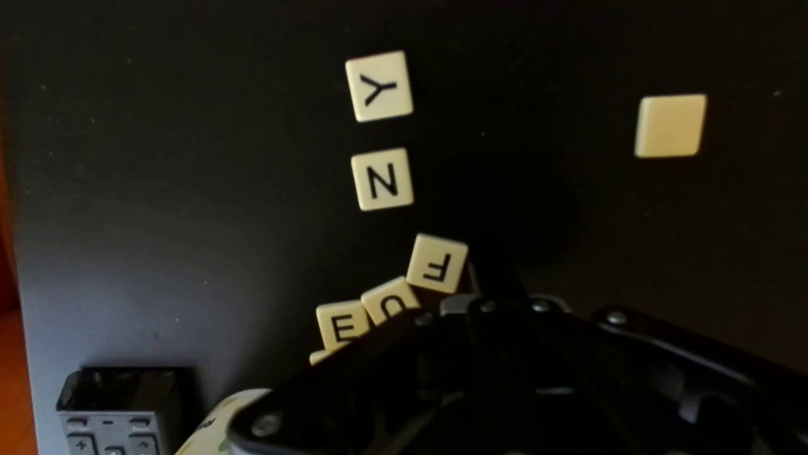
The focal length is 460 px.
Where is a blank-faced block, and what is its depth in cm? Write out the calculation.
Position in the image: (671, 127)
Endpoints: (636, 126), (703, 126)
Size in pixels = 703 - 636 = 67 px
Real size ≈ 2.1 cm
Distance = focal length * real size / size in pixels = 460 * 2.1 / 67 = 14.4 cm
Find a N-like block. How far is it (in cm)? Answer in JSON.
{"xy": [382, 180], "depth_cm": 16.0}
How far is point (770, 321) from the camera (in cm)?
17.4
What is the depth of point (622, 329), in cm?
11.6
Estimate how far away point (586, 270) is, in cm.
17.0
